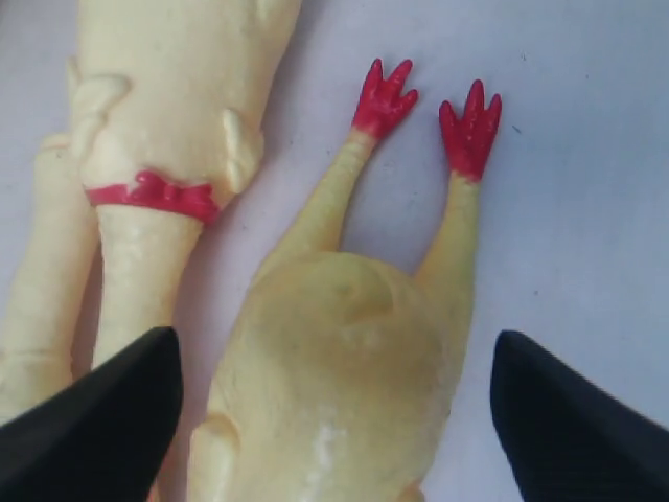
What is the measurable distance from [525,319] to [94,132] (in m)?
0.182

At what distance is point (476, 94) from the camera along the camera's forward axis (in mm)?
242

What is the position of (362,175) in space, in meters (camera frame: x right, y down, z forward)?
(0.013, -0.024, 0.242)

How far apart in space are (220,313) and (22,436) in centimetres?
15.2

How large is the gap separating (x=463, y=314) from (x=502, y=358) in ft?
0.297

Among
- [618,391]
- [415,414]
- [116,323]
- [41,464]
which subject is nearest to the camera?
[41,464]

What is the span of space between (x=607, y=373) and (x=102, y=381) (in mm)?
193

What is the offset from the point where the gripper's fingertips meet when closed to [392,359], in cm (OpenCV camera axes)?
(1.5, 0.6, 2.8)

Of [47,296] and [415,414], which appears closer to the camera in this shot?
[415,414]

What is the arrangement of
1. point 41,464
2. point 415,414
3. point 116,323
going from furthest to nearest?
point 116,323 > point 415,414 > point 41,464

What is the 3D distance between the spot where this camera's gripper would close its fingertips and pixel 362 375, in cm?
2.6

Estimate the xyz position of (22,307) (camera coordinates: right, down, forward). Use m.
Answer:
(-0.119, 0.031, 0.199)

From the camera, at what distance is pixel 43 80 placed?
0.891ft

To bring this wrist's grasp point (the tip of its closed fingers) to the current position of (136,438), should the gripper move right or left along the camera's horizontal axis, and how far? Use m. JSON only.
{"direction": "left", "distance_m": 0.038}

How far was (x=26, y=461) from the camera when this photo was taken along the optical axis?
0.218ft

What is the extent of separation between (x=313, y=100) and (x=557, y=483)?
0.205 meters

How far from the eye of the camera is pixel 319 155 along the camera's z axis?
0.247 m

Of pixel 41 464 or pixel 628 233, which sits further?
pixel 628 233

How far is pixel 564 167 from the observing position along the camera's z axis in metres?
0.236

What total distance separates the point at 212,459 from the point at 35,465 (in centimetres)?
9.5

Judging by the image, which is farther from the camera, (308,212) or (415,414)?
(308,212)

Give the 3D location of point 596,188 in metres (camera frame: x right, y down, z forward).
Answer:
(0.118, -0.017, 0.232)

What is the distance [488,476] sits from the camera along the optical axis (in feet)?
0.653

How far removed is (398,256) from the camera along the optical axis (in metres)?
0.228

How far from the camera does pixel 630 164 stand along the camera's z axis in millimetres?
235

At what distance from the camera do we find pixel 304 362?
14.4 cm

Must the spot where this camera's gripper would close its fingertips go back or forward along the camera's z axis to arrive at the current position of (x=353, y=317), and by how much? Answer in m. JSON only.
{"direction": "forward", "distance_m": 0.028}
